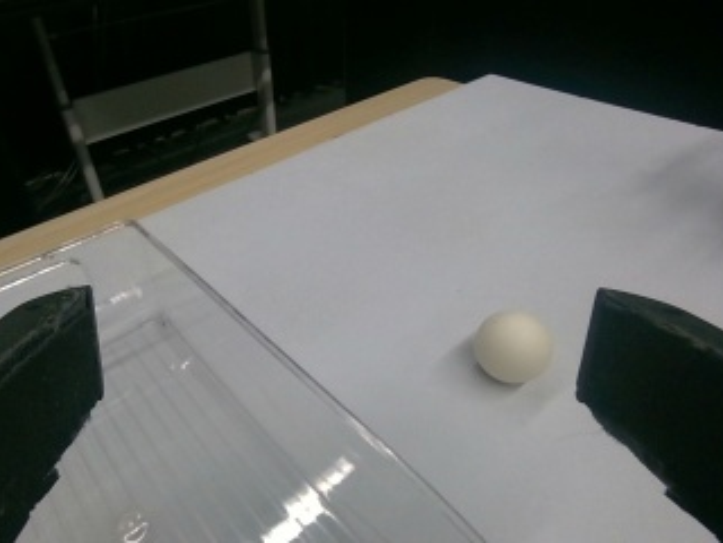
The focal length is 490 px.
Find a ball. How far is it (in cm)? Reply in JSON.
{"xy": [511, 347], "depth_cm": 25.9}
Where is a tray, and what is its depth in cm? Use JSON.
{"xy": [190, 408], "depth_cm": 28.2}
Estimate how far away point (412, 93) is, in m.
0.67
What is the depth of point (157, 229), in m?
0.43
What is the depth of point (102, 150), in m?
2.01
